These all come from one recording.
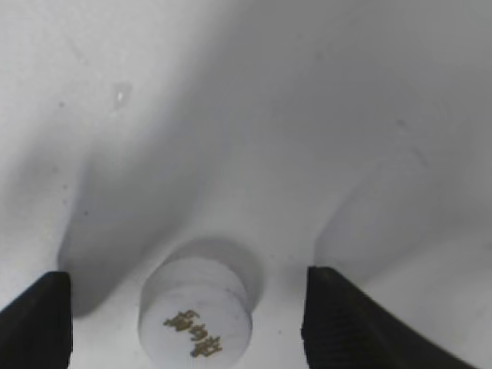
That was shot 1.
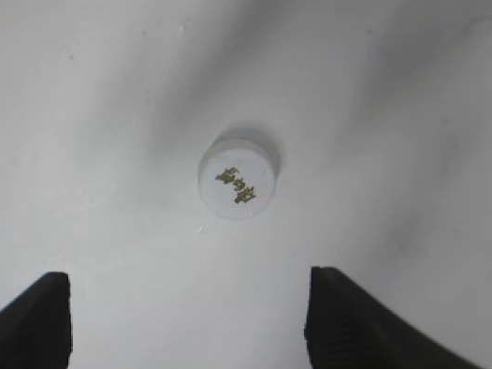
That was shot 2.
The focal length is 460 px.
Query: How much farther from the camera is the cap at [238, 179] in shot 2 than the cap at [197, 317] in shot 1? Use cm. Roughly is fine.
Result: 6
